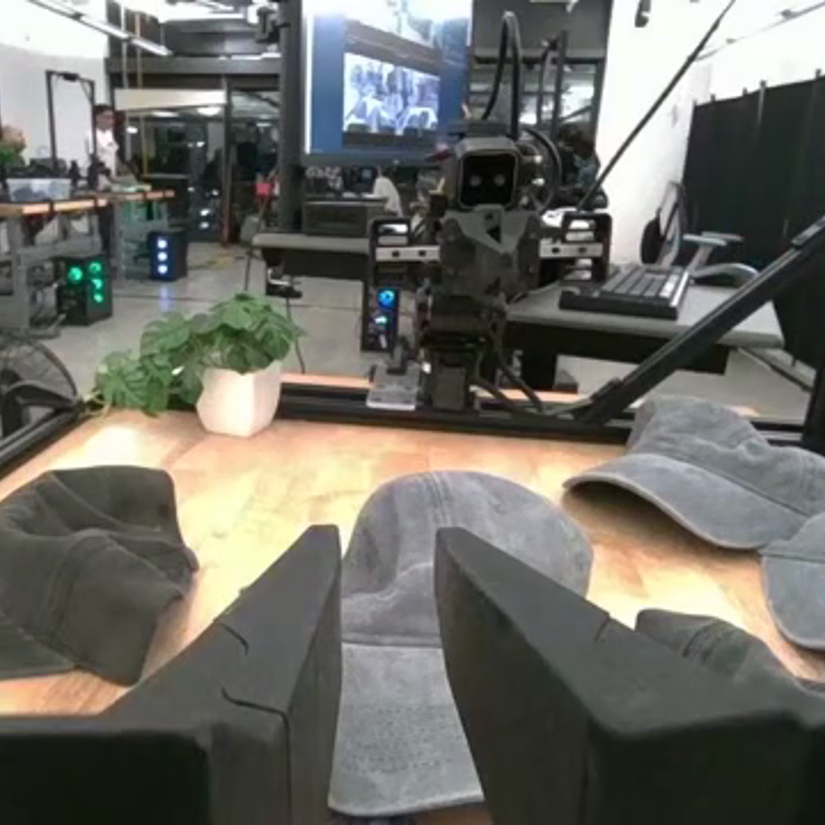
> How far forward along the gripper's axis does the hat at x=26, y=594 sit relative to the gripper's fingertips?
around 23.3 cm
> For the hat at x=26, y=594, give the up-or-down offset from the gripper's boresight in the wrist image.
16.0 cm down
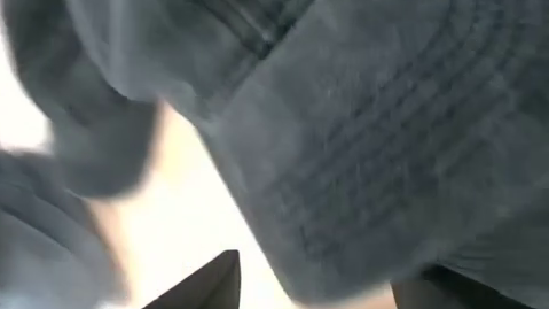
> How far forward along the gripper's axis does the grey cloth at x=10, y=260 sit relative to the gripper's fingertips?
around 21.3 cm
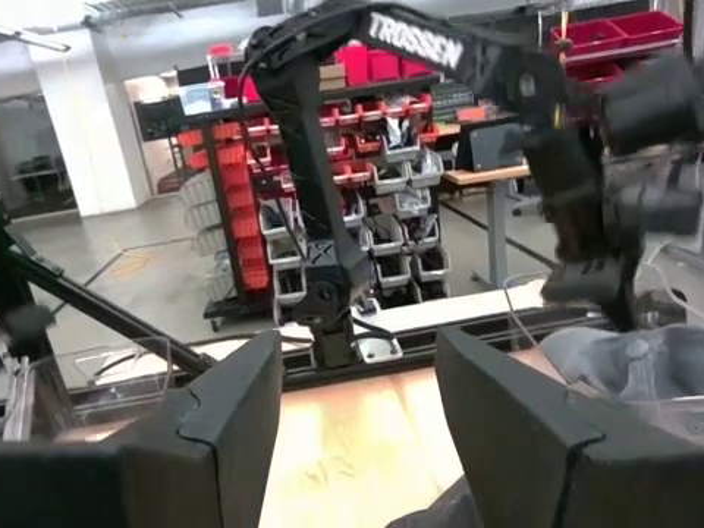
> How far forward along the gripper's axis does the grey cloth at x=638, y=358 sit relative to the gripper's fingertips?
around 21.9 cm
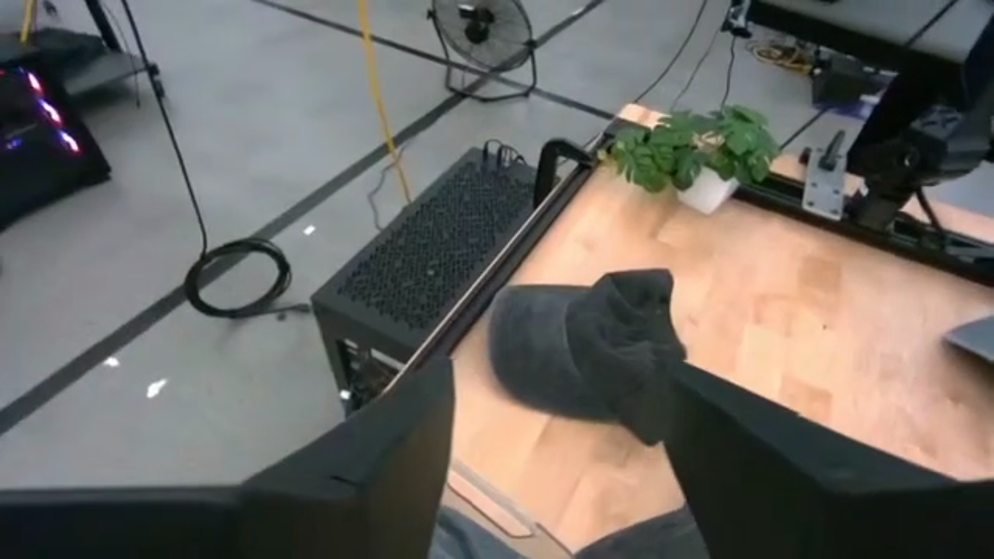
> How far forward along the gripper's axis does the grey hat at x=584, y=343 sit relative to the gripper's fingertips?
around 31.8 cm
